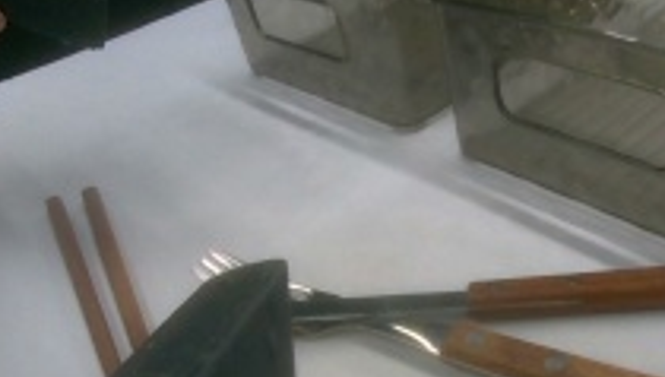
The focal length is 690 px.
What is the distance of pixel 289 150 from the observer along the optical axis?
0.366m

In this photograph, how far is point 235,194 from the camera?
0.342m

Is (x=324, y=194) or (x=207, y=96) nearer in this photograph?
(x=324, y=194)

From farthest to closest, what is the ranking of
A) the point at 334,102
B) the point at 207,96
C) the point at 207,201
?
the point at 207,96 > the point at 334,102 > the point at 207,201

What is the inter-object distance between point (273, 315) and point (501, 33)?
19.7 centimetres

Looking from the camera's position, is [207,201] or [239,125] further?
[239,125]

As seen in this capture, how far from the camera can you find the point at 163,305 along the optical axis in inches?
11.28

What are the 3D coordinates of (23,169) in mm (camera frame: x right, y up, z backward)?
(-165, 9, -413)

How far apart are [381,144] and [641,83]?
15.2 cm

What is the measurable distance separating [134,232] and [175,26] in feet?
0.832

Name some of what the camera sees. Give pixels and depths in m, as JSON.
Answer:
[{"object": "knife", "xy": [609, 289], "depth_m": 0.217}]

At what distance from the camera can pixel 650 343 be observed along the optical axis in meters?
0.207

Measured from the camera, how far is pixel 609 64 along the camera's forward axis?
0.735 feet

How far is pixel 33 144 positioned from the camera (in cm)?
43.5

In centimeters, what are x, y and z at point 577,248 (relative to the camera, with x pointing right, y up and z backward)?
(9.4, -2.3, -25.2)

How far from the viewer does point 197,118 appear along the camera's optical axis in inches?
16.45

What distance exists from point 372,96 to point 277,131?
58mm

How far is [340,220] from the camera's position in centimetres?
30.6
